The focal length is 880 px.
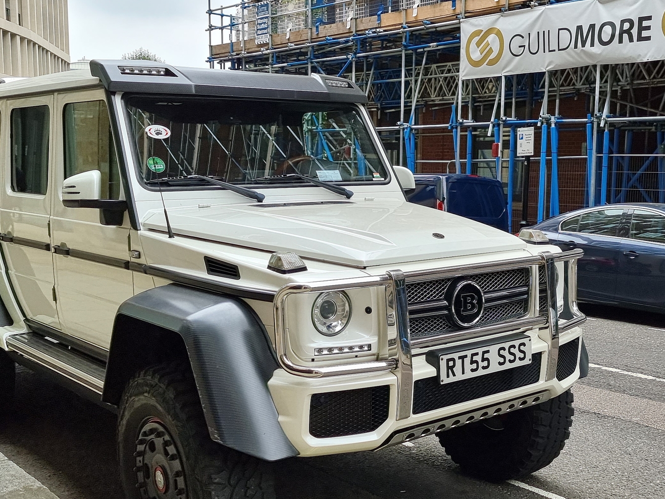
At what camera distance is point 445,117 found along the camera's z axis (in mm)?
24194

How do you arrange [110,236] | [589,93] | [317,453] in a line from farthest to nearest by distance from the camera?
[589,93], [110,236], [317,453]

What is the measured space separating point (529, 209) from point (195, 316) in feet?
58.0

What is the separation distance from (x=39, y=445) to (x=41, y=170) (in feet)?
5.88

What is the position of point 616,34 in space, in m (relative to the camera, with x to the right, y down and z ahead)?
(4.86, -3.68, 14.77)

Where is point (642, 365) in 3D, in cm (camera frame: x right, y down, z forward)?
(292, 109, 802)

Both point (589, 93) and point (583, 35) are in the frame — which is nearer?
point (583, 35)

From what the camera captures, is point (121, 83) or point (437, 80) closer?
point (121, 83)

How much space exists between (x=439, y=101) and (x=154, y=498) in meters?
20.1

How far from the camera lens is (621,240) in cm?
1045

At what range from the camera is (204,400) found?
133 inches

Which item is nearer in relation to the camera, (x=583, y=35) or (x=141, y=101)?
(x=141, y=101)

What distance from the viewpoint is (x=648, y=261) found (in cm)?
1011

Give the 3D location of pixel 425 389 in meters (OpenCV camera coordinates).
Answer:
(0.38, 0.57, 3.54)

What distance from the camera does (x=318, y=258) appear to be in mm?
3590

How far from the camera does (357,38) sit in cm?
2178

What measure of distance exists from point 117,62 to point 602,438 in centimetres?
378

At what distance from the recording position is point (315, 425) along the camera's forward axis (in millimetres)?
3320

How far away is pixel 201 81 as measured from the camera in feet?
15.2

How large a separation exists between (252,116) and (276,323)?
181 cm

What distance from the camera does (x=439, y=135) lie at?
24.4 metres

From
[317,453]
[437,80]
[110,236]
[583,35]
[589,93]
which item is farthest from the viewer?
[437,80]

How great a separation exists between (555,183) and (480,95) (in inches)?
250
